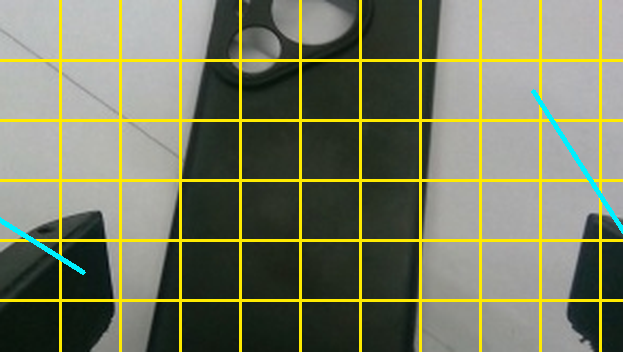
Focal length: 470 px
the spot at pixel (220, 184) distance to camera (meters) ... 0.148
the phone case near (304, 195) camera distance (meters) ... 0.145
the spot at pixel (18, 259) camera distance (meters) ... 0.070
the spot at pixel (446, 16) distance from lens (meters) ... 0.169
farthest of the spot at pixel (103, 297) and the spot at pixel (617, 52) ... spot at pixel (617, 52)
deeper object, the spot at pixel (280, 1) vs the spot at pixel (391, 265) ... spot at pixel (280, 1)
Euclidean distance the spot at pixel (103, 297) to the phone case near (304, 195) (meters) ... 0.072
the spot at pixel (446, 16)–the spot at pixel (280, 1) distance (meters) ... 0.060
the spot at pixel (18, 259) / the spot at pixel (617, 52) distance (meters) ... 0.183
